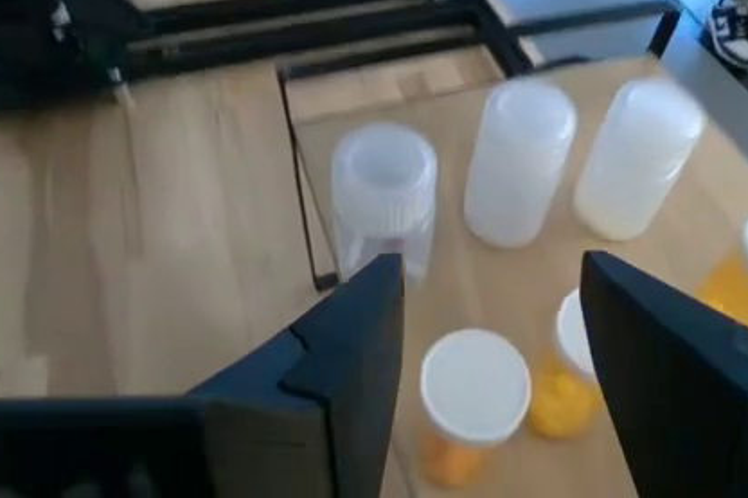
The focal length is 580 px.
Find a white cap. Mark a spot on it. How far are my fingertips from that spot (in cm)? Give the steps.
Where the fingertips would meet: pixel (503, 273), depth ≈ 10.9 cm
White cap: pixel (473, 371), depth ≈ 13.6 cm
Ahead = object depth - fingertip depth = 13.6 - 10.9 = 2.7 cm
Right of the fingertips ≈ -0.4 cm
Down from the fingertips ≈ 2.8 cm
Total distance = sqrt(ahead^2 + right^2 + down^2) = sqrt(2.7^2 + (-0.4)^2 + 2.8^2) = 3.9 cm
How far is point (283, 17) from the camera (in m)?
0.529
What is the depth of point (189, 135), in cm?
44.1
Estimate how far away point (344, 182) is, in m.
0.171
